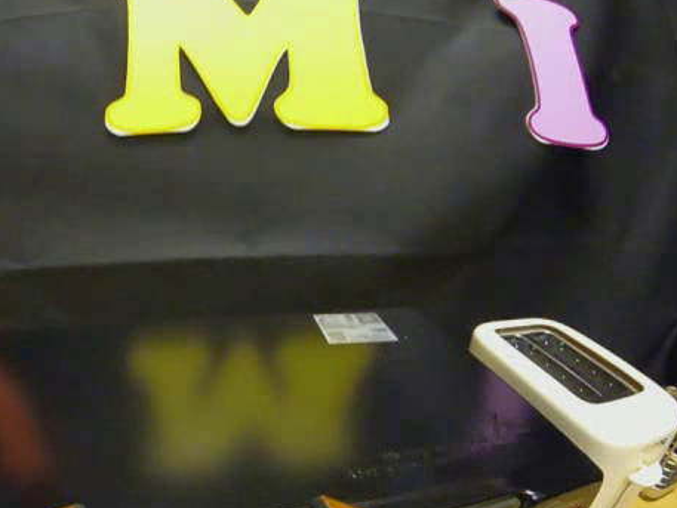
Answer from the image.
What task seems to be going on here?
No clear task can be made out; the camera is simply viewing a glossy black surface in front of a backdrop with letters.

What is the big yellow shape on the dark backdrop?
A letter M

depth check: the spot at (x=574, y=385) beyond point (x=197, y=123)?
No.

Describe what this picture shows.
A yellow letter M and a purple letter hang on a black backdrop above a glossy black surface with a small pale label on it, and a white object with a dark rectangular window sits at the lower right.

